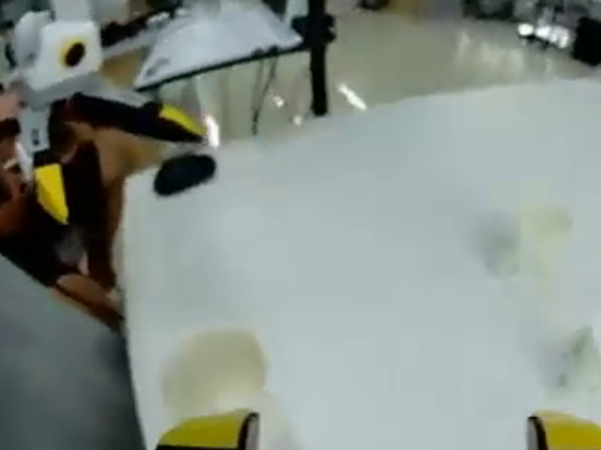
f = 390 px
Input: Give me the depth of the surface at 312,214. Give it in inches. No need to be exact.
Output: 19 inches.
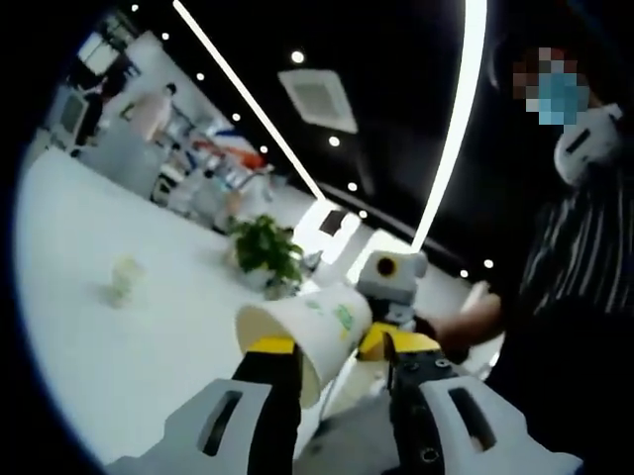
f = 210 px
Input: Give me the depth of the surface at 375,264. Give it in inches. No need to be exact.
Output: 10 inches.
